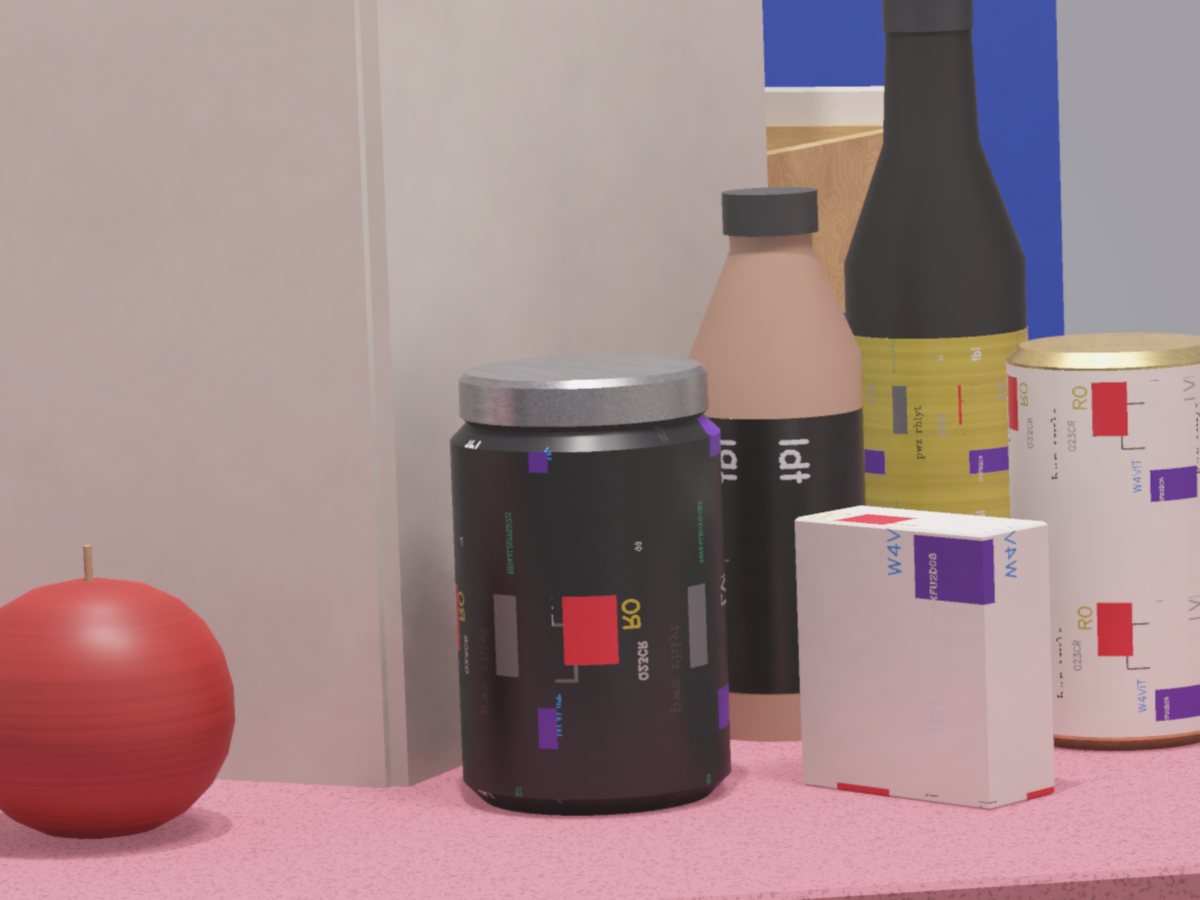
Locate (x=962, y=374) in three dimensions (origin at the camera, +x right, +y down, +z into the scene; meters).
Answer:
(0.118, -0.025, 1.749)

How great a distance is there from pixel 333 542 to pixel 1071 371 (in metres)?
0.228

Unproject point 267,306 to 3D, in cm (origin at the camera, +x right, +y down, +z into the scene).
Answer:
(-10.0, -4.3, 161.6)

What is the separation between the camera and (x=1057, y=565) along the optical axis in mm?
1633

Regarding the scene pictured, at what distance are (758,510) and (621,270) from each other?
12.2 cm

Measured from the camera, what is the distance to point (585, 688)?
61.17 inches

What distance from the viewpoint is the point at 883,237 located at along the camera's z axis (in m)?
1.754

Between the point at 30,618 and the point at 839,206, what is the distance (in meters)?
0.520

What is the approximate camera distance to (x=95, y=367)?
5.393ft

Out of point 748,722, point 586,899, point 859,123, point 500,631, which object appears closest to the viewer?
point 586,899

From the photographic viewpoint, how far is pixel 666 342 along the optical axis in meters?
1.783

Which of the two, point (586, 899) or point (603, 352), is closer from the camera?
point (586, 899)

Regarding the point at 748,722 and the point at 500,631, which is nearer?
the point at 500,631

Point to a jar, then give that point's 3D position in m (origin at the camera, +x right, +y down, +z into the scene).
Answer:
(590, 585), at (-0.003, 0.039, 1.550)

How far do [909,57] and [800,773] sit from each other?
10.45 inches

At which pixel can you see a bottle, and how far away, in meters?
[776,436], 1.662 meters

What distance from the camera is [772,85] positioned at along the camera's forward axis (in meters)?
3.765

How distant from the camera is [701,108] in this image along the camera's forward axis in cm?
180.5

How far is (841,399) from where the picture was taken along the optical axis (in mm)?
1669
